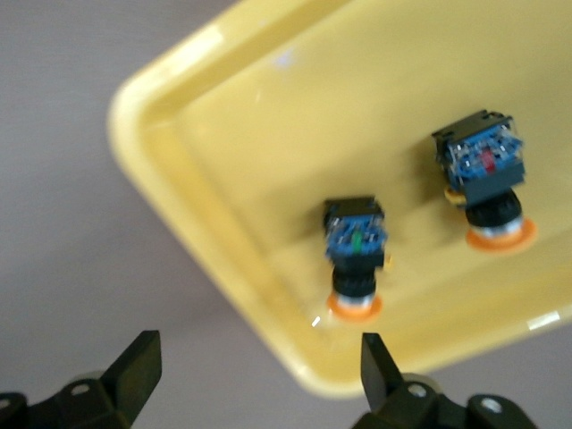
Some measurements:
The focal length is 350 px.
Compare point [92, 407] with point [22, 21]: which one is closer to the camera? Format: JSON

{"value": "point [92, 407]"}

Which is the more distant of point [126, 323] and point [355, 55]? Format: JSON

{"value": "point [126, 323]"}

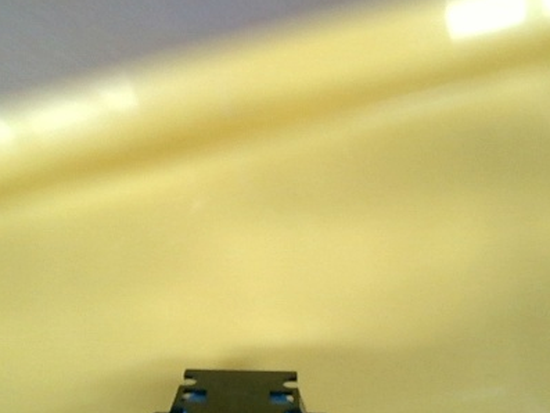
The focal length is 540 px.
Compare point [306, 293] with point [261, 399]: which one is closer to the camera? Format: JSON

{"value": "point [261, 399]"}

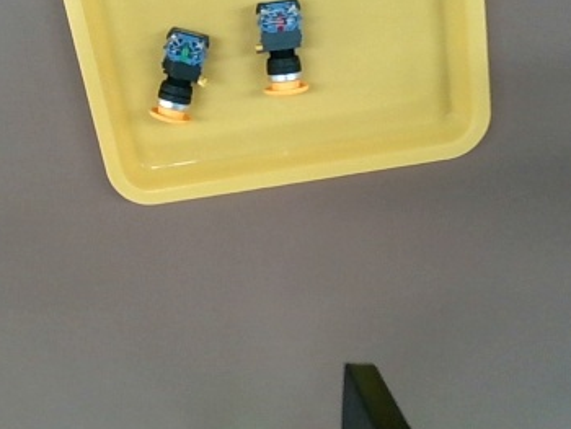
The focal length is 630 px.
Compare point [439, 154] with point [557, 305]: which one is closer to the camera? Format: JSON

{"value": "point [439, 154]"}

